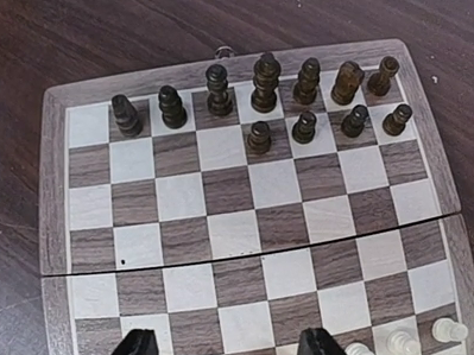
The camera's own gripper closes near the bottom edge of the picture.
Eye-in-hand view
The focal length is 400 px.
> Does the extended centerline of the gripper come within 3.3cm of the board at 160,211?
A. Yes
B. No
B
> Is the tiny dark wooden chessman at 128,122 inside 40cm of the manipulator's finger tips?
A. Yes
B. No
A
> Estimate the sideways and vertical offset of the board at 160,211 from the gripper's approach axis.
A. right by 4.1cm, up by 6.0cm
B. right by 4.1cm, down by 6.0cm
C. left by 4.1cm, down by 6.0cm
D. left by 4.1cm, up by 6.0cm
C
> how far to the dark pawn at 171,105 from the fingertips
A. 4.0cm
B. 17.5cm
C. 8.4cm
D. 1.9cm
B
